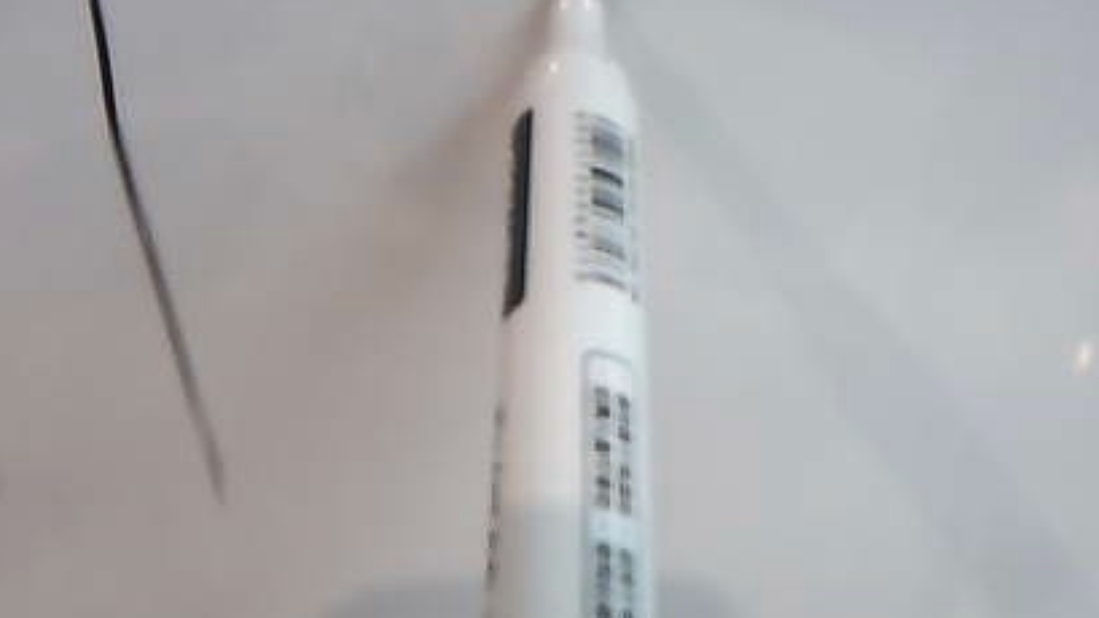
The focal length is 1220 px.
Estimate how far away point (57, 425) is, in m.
0.235
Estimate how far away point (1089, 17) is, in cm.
14.7
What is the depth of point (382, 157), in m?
0.182
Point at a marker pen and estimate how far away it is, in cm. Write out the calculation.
Location: (570, 546)
Endpoints: (490, 530), (651, 530)
Apparent span = 651 - 490 = 161 px
True span ≈ 1.5 cm
Depth = focal length · true span / apparent span = 1220 · 1.5 / 161 = 11.4 cm
